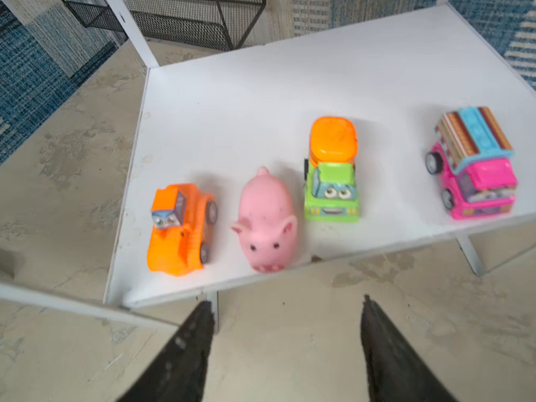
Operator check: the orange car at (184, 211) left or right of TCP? Left
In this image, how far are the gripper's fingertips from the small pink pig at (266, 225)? Approx. 4.5 cm
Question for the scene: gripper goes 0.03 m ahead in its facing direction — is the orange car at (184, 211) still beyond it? Yes
